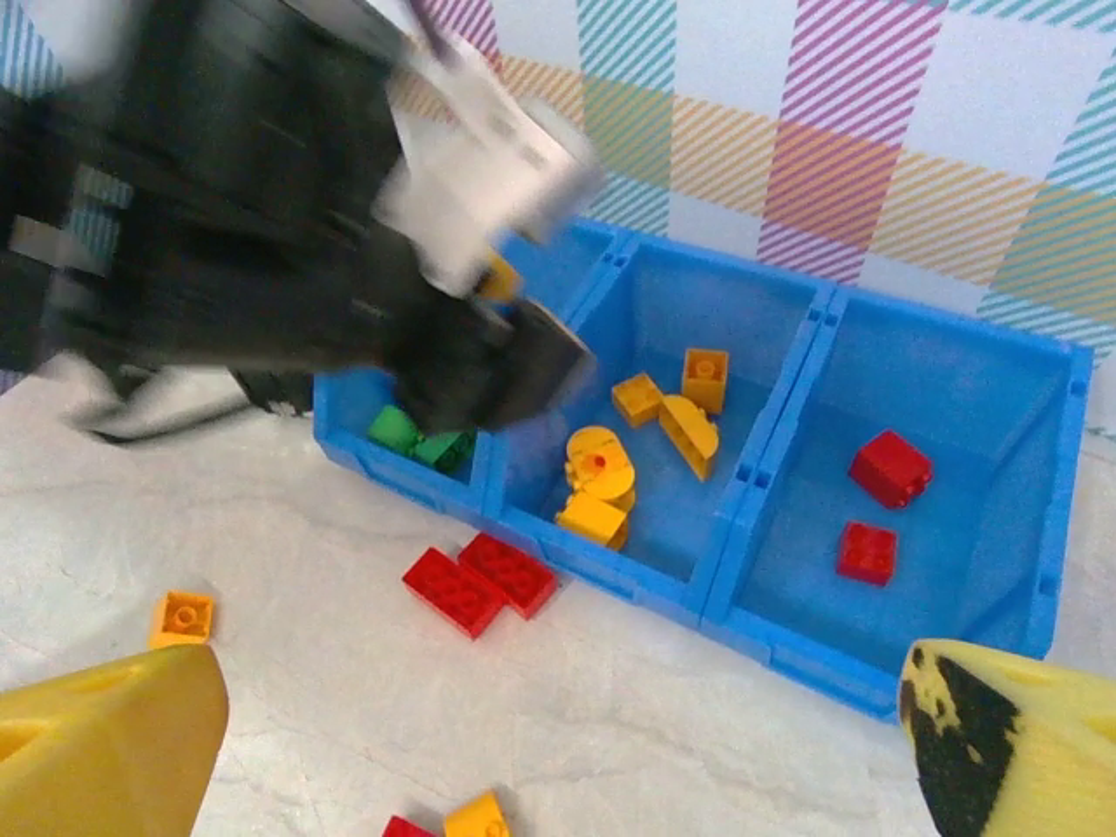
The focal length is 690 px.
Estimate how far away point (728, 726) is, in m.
0.411
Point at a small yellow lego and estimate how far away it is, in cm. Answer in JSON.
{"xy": [637, 400], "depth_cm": 53.9}
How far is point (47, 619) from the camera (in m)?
0.504
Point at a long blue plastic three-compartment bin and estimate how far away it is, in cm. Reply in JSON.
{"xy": [729, 553], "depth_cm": 37.1}
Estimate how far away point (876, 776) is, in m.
0.386
